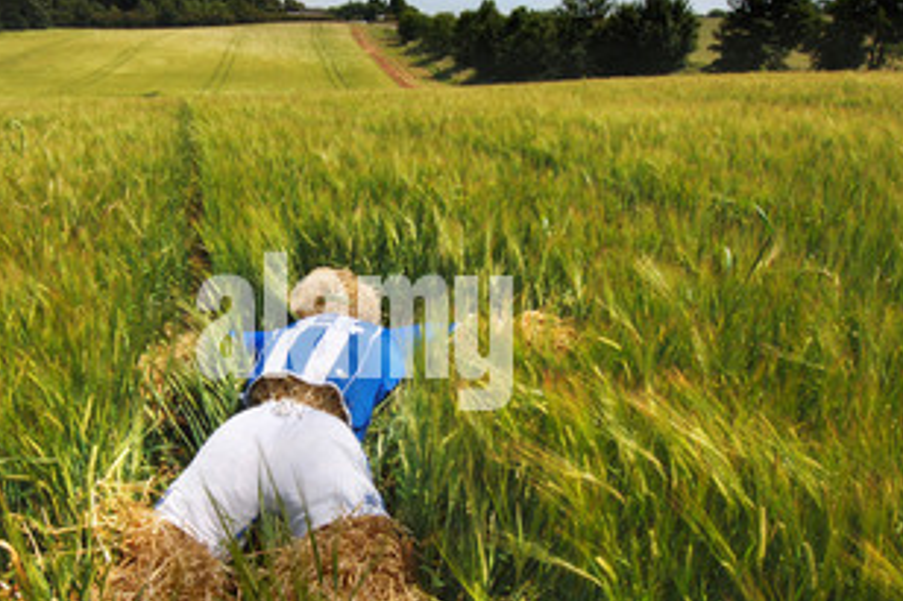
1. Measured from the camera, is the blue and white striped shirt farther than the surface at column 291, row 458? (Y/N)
Y
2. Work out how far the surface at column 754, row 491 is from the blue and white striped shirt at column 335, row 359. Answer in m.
That's roughly 1.16m.
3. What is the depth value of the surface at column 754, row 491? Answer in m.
It's 1.35m away.
